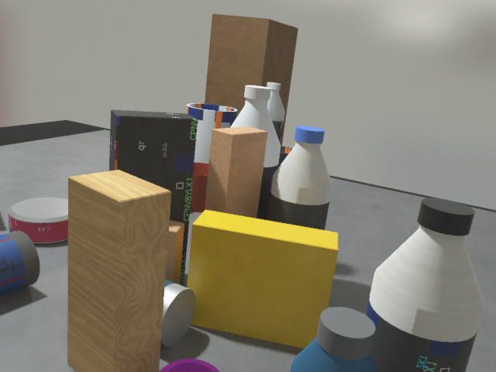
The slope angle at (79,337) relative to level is 90 deg.
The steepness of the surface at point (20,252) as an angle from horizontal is 49 deg.
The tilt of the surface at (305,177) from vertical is 28 deg.
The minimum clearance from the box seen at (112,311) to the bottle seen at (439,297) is 14 cm.
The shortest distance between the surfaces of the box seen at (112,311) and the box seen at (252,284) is 7 cm.
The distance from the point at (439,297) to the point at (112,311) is 21 cm.
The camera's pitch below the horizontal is 16 deg.
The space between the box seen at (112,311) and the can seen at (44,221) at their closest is 21 cm.
